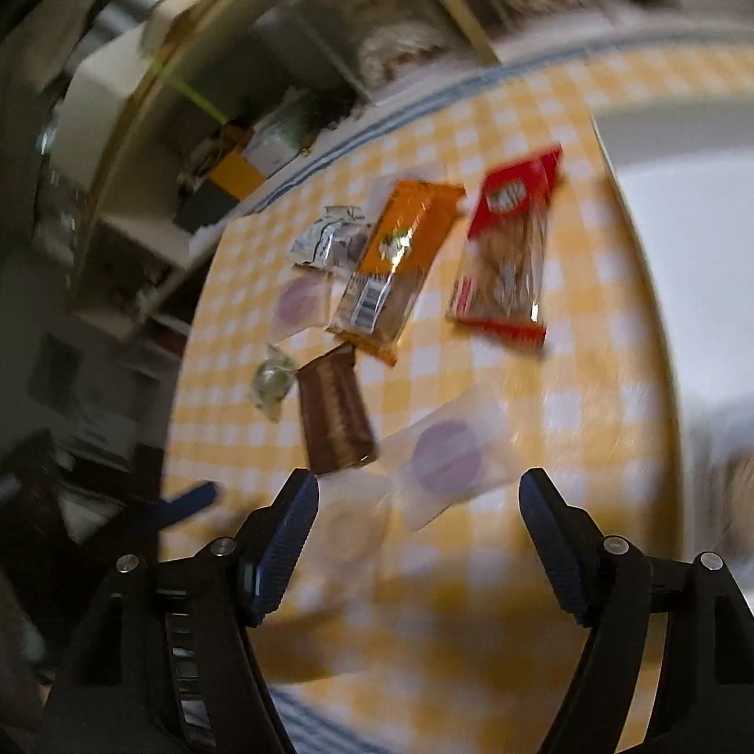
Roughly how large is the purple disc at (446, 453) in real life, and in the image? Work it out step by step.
Actual size ≈ 3.8 cm
Opposite edges: (446, 420), (446, 495)
Apparent size = 495 − 420 = 75 px
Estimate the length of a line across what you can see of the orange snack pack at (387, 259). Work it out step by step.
Actual size ≈ 4.0 cm
Opposite edges: (366, 250), (426, 276)
Apparent size = √((426 − 366)² + (276 − 250)²) = 65 px
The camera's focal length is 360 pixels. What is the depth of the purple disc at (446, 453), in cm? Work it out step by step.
Distance = focal length × actual size ÷ apparent size = 360 × 3.8 ÷ 75 = 18.2 cm
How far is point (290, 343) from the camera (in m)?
0.270
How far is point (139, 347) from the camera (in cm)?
100.4
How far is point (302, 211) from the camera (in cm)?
32.3
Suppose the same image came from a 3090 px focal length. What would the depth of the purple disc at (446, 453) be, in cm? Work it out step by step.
Distance = focal length × actual size ÷ apparent size = 3090 × 3.8 ÷ 75 = 156.6 cm
